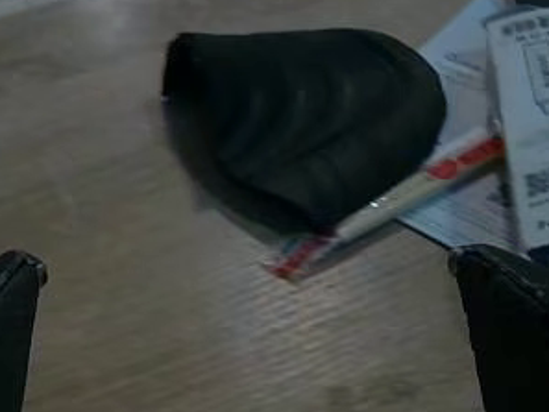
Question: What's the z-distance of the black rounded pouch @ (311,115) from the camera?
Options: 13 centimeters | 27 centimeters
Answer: 27 centimeters

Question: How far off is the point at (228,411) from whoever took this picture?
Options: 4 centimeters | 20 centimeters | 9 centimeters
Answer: 20 centimeters

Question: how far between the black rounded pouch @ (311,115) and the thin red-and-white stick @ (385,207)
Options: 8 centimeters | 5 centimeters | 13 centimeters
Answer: 5 centimeters

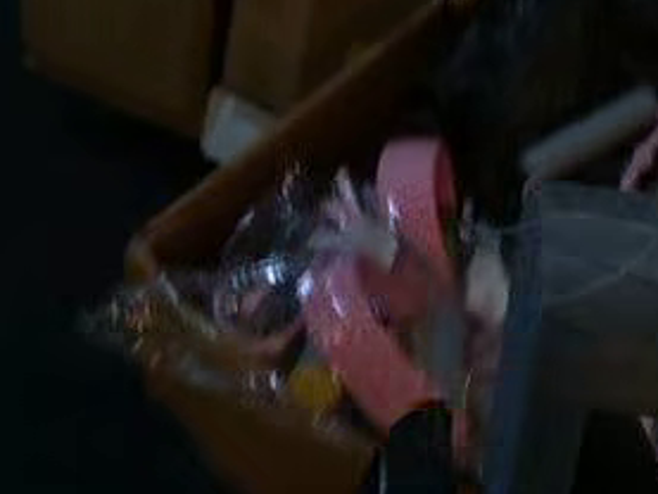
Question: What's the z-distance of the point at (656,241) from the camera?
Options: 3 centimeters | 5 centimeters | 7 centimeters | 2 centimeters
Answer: 7 centimeters

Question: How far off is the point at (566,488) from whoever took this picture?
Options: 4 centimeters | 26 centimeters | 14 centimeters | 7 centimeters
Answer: 7 centimeters

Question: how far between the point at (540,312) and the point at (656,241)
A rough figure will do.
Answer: 1 centimeter

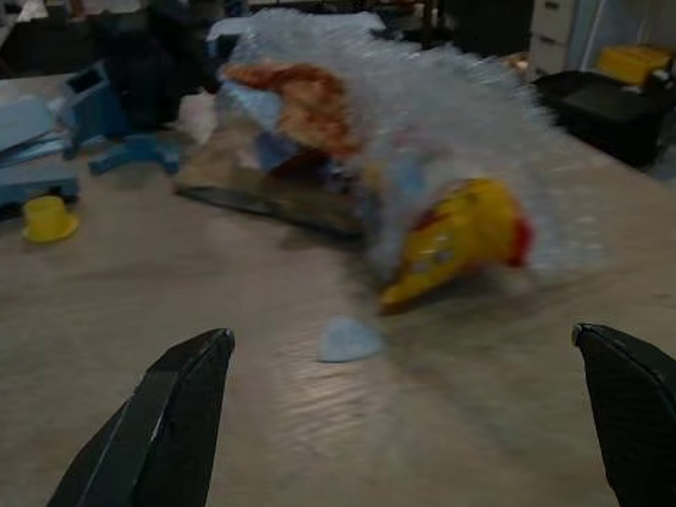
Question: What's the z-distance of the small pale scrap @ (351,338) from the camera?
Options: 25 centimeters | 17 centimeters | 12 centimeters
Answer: 25 centimeters

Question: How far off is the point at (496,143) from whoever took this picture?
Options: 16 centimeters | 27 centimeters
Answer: 27 centimeters

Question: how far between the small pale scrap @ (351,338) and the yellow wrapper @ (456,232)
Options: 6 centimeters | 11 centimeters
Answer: 6 centimeters

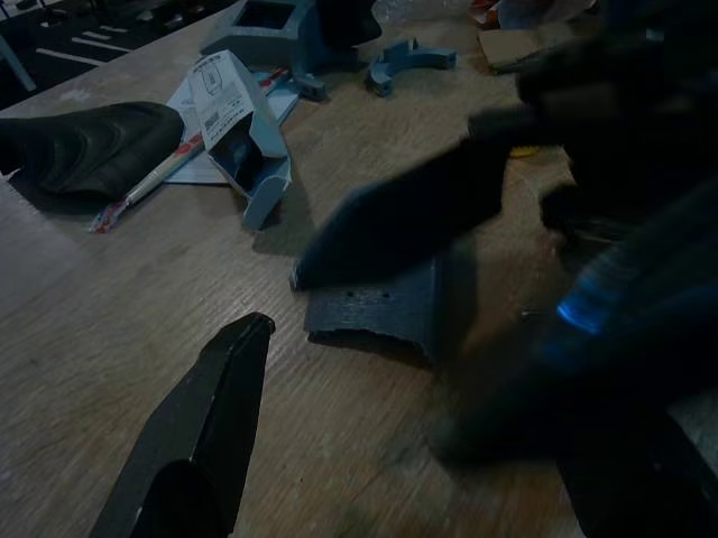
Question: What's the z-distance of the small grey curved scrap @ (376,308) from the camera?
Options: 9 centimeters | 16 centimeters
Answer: 16 centimeters

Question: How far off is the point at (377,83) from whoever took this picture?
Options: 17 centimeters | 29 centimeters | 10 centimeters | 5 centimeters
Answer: 29 centimeters

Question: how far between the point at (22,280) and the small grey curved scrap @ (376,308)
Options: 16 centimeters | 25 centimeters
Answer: 16 centimeters

